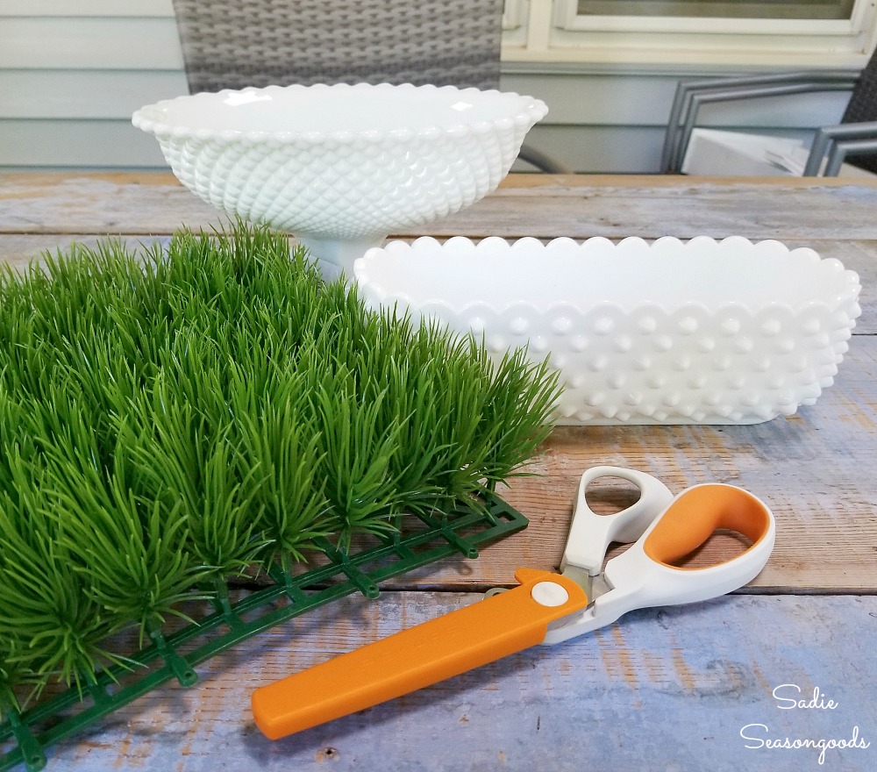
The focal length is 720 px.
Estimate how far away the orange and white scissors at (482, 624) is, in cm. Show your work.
Opposite edges: (251, 696), (775, 528)
Physical span across the view ≈ 22.0 cm
Span in pixels = √((775 − 251)² + (696 − 528)²) = 550 px
Depth = focal length × physical span / span in pixels = 720 × 22.0 / 550 = 28.8 cm
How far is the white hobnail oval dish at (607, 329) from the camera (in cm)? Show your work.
Opposite edges: (365, 301), (859, 301)
Physical span across the view ≈ 27.3 cm
Span in pixels = 859 − 365 = 494 px
Depth = focal length × physical span / span in pixels = 720 × 27.3 / 494 = 39.8 cm
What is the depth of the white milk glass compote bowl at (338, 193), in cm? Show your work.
Opposite edges: (131, 117), (542, 117)
Physical span across the view ≈ 27.0 cm
Span in pixels = 542 − 131 = 411 px
Depth = focal length × physical span / span in pixels = 720 × 27.0 / 411 = 47.3 cm
